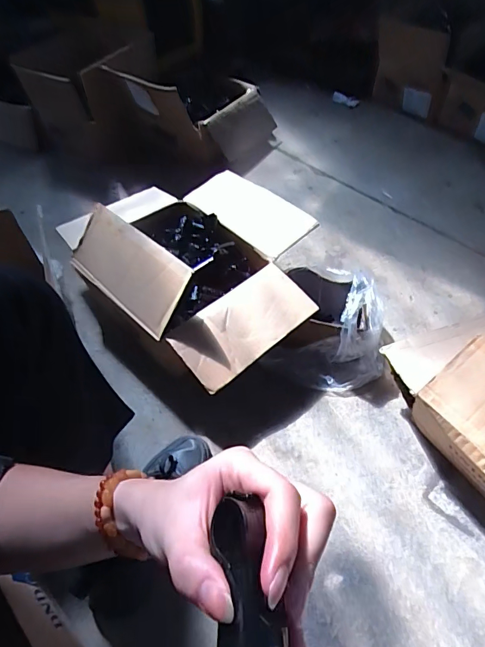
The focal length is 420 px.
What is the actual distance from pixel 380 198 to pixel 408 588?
0.942 m

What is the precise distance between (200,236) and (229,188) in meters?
0.170

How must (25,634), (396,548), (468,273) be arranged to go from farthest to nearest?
(468,273)
(396,548)
(25,634)

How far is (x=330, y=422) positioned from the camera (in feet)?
2.452

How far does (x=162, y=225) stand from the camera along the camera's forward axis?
3.177 feet

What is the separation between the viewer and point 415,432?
2.385 ft

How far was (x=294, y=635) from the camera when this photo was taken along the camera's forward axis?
178mm

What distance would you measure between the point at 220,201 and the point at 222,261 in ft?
0.762

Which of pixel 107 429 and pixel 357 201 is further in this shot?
pixel 357 201

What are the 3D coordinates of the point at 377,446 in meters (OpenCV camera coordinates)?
(0.230, 0.211, 0.714)

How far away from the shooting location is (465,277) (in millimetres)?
986

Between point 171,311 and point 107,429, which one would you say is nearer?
point 107,429

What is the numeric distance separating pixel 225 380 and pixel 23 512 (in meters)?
0.403

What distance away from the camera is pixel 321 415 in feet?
2.479

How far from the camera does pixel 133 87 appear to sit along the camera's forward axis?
140.2 cm

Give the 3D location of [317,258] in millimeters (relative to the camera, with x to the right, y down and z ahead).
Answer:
(186, -161, 1033)

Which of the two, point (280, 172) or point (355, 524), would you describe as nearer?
point (355, 524)

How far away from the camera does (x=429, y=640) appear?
54.6 centimetres

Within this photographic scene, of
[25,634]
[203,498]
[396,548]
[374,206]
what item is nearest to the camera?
[203,498]

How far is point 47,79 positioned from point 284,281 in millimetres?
1300

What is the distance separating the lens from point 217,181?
1013 mm

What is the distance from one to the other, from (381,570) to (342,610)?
0.079 meters

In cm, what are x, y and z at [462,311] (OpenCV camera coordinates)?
(47.4, -2.6, 89.8)
